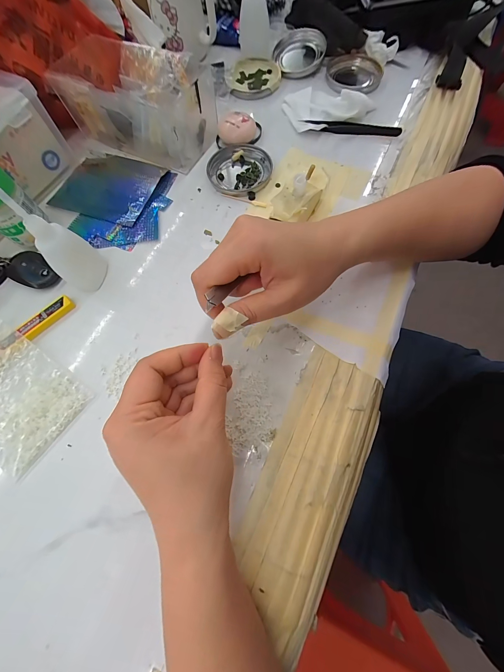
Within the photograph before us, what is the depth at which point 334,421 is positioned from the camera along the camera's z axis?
8.58 inches

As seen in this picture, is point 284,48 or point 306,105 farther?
point 284,48

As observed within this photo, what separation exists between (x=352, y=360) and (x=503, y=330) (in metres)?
1.173

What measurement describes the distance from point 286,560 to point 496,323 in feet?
4.113

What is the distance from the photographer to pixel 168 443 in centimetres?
14.5

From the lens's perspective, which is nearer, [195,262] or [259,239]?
[259,239]

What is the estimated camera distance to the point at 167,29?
1.208 ft

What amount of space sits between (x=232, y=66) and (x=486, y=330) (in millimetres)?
1219

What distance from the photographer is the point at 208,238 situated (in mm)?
296

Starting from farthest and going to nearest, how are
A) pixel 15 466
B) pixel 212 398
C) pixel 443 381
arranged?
pixel 443 381 → pixel 15 466 → pixel 212 398

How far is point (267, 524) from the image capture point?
198 mm

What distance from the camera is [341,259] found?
0.623 ft

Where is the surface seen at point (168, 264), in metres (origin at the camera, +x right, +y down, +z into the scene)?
(-0.092, -0.079, 0.286)

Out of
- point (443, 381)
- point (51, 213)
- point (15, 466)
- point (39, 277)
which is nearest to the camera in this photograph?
point (15, 466)

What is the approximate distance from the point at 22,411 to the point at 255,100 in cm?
47.6

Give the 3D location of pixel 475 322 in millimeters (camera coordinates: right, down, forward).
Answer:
(891, -56, 1037)

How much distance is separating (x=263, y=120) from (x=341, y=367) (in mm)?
352

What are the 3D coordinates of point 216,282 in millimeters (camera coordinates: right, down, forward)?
(-24, -36, 173)

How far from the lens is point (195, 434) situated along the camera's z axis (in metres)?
0.153

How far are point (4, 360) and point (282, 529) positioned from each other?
0.947 feet

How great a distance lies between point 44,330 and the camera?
25.8cm

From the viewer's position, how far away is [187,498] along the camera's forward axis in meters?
0.139

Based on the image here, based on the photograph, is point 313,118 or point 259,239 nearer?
point 259,239
